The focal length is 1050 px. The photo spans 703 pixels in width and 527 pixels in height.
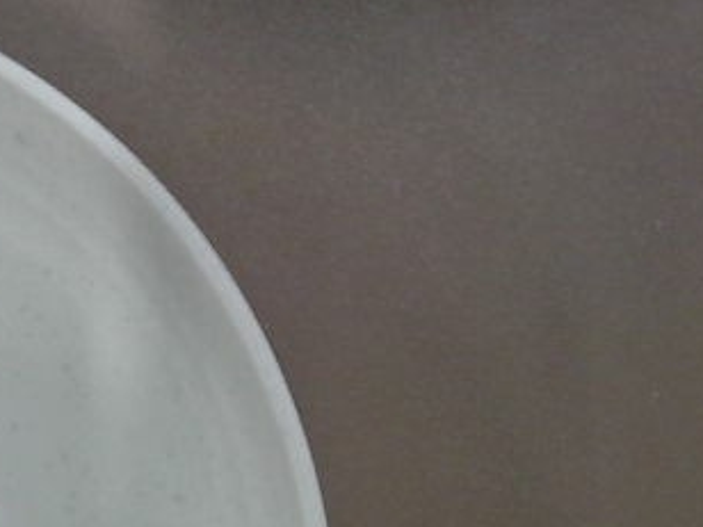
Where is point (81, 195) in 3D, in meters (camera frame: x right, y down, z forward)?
(-0.044, -0.011, 0.171)

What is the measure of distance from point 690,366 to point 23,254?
0.115 meters

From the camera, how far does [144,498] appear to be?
0.179m

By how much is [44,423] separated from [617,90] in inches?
4.45

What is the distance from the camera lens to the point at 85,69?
7.21 inches

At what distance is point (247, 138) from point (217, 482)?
5.9 centimetres

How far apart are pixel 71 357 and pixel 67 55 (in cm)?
5.3

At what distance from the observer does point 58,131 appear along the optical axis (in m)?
0.166

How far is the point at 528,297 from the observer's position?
0.178 metres

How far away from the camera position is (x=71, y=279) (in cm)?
18.0

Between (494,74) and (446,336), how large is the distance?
45 millimetres

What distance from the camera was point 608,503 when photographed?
17.7cm

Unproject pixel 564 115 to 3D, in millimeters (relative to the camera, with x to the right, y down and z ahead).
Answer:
(35, -25, 179)

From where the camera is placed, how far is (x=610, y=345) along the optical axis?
0.178 m

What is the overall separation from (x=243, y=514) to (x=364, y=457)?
0.076 ft

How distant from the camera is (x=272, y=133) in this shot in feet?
0.594

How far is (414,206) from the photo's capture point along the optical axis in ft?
0.590

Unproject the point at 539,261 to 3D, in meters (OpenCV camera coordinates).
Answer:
(0.031, 0.000, 0.178)
